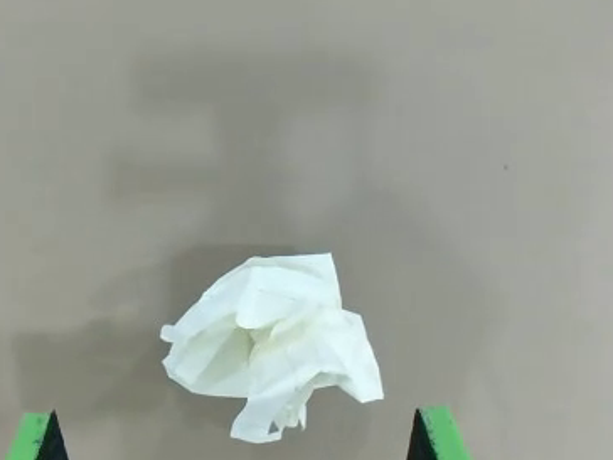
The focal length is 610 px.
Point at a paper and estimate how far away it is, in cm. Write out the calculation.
Pixel: (268, 337)
Endpoints: (179, 383), (352, 313)
Size in pixels = sqrt((352 - 179)^2 + (383 - 313)^2) = 187 px
Actual size ≈ 5.8 cm
Depth = focal length * actual size / size in pixels = 610 * 5.8 / 187 = 18.9 cm
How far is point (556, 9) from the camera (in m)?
0.194
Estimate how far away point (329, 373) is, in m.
0.171
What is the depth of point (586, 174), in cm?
19.9
